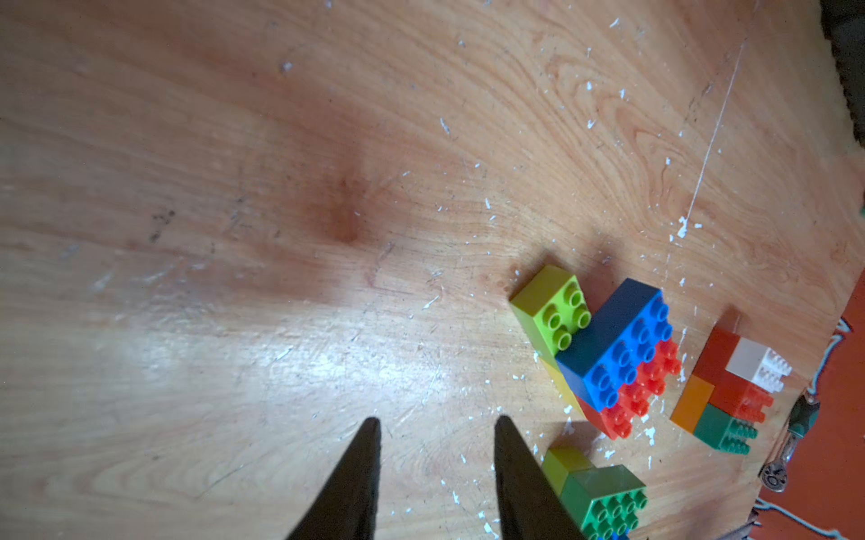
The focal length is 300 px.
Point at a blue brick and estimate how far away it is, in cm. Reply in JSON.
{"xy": [617, 342], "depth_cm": 15.6}
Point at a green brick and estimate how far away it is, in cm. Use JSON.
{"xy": [725, 432], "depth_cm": 26.3}
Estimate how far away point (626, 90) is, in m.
0.170
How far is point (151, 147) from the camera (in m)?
0.092
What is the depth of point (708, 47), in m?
0.191
